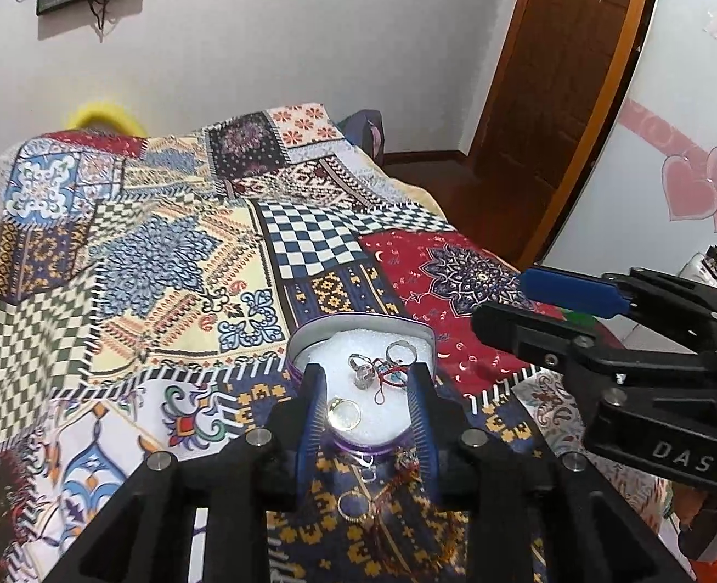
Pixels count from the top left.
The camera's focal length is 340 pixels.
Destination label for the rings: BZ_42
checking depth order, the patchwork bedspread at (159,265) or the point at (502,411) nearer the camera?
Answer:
the point at (502,411)
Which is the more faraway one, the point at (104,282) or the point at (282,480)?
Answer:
the point at (104,282)
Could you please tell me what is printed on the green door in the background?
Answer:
The door in the background is brown, not green, and no print is plain to see on it.
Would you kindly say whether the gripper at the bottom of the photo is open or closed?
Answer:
It is open.
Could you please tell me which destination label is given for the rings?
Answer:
BZ_42
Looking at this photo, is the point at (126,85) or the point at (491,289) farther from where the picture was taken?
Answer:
the point at (126,85)
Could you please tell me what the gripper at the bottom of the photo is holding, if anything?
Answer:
The gripper doesn't appear to be holding anything.
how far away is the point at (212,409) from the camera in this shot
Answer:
approximately 201 mm
